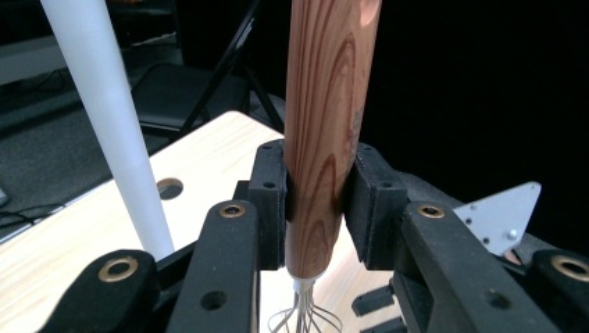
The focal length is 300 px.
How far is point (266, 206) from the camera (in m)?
0.082
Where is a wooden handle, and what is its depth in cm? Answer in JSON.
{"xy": [334, 24], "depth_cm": 7.1}
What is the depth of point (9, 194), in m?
1.172
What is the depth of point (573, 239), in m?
1.216
